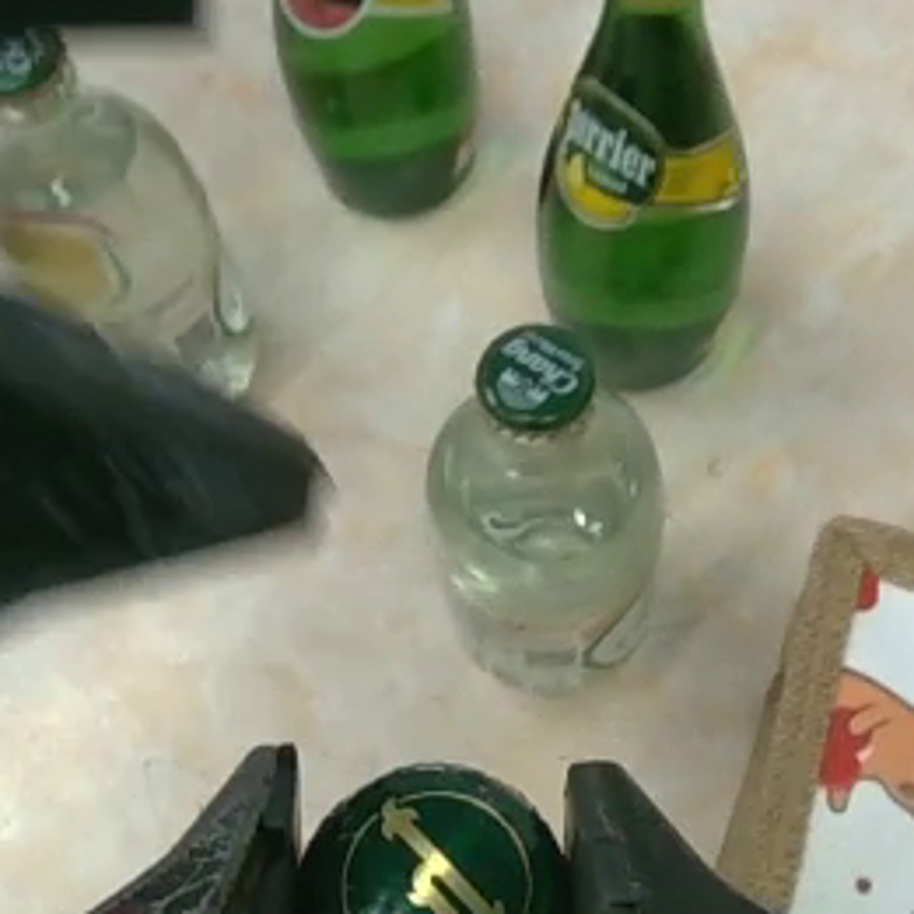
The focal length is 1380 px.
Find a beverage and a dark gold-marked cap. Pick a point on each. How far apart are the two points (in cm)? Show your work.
Beverage: pixel (646, 187), depth ≈ 38.3 cm
Dark gold-marked cap: pixel (435, 880), depth ≈ 13.4 cm
Difference across the image ≈ 14.9 cm
Depth difference = 38.3 - 13.4 = 24.9 cm
Straight-line distance = √(difference across the image² + depth difference²) = √(14.9² + 24.9²) = 29.0 cm
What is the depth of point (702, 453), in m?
0.480
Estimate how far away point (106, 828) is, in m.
0.447
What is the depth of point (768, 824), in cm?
30.7
